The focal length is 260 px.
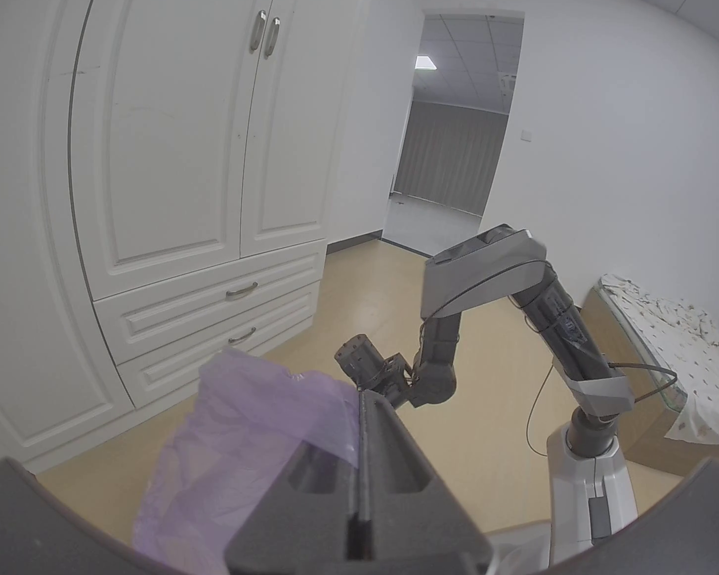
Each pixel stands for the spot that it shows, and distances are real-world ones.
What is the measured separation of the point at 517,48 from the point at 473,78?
1.714 m

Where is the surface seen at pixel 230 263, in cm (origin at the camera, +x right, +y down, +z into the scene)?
(-36.1, -6.4, 66.4)

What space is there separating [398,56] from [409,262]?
6.039 feet

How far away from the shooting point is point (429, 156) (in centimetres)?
568.4

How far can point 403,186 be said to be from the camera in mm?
5653

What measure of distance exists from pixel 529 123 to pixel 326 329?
2136mm

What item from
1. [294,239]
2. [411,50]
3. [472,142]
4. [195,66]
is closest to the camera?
[195,66]

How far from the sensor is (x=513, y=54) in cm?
236.1

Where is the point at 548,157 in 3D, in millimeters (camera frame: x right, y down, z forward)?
(1498, -987, 1575)

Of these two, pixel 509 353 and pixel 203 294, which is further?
pixel 509 353

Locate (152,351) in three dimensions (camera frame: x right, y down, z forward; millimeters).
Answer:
(-537, 178, 548)

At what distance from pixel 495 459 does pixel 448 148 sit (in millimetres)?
6156

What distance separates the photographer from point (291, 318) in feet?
3.405

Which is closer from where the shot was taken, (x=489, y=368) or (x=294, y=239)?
(x=294, y=239)

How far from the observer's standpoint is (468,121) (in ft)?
15.730

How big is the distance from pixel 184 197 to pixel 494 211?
7.150 feet

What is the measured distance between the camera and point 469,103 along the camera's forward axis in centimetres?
494.2

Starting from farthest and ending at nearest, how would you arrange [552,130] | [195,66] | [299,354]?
1. [552,130]
2. [299,354]
3. [195,66]

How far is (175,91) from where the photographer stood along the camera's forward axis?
34.9 cm

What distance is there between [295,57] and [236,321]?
0.806 metres

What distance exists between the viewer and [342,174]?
5.844 feet

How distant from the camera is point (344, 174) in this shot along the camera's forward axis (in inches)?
70.95

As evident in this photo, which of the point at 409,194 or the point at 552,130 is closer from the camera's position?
the point at 552,130
